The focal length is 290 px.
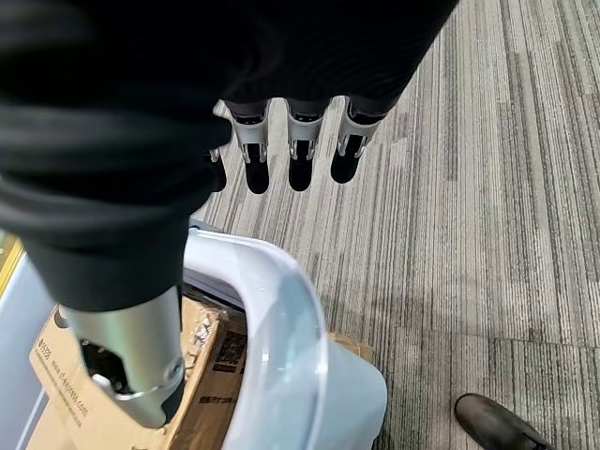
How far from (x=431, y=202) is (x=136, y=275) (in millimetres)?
654

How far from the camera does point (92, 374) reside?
0.250ft

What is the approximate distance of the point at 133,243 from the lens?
0.06 metres

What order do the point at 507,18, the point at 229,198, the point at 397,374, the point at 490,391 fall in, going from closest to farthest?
the point at 490,391 < the point at 397,374 < the point at 507,18 < the point at 229,198

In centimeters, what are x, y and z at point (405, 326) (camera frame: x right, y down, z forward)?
(22.6, 16.5, 56.0)

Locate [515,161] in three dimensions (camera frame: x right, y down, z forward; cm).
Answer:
(44.2, -15.0, 57.2)

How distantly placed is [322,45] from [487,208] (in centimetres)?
62.5

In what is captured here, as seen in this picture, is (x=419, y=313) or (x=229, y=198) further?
(x=229, y=198)

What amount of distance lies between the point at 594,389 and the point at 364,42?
605mm

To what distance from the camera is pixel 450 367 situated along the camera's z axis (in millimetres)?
506

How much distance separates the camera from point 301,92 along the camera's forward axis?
0.08 metres

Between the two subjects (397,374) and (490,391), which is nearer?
(490,391)

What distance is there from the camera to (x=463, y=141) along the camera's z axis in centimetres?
63.2

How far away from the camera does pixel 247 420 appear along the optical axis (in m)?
0.13

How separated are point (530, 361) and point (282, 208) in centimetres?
61.5

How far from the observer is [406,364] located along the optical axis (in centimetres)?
53.9

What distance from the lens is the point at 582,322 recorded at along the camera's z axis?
44.8 cm

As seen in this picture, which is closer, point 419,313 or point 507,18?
point 419,313

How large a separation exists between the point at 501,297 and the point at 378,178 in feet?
1.14

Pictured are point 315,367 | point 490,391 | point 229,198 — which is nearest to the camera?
point 315,367

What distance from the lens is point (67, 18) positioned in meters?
0.04

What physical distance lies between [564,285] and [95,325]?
641 mm

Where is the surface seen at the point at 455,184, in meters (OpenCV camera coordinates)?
(0.347, -0.113, 0.609)
